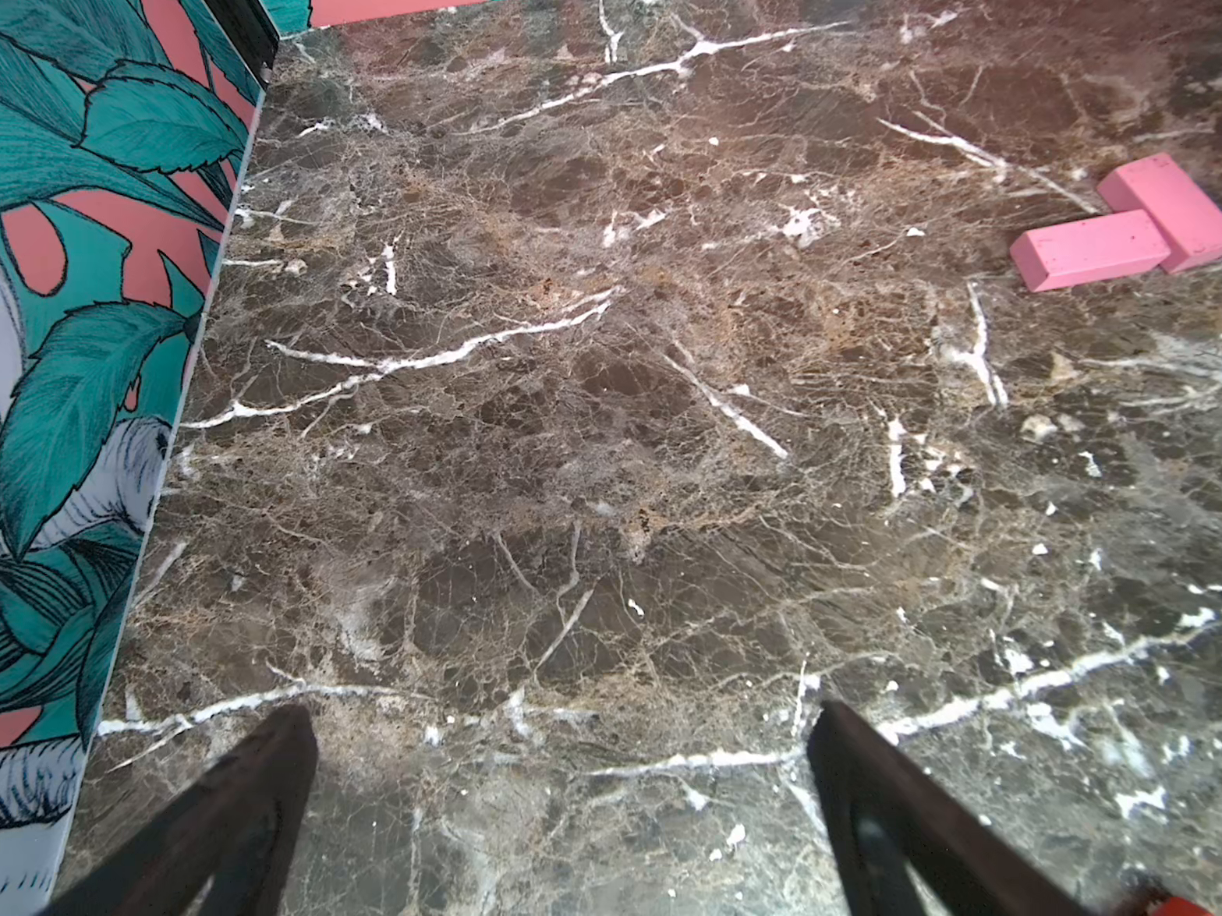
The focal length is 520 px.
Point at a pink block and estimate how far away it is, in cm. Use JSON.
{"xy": [1114, 245], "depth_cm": 27.7}
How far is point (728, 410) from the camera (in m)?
0.289
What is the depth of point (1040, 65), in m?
0.339
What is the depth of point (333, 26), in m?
0.457
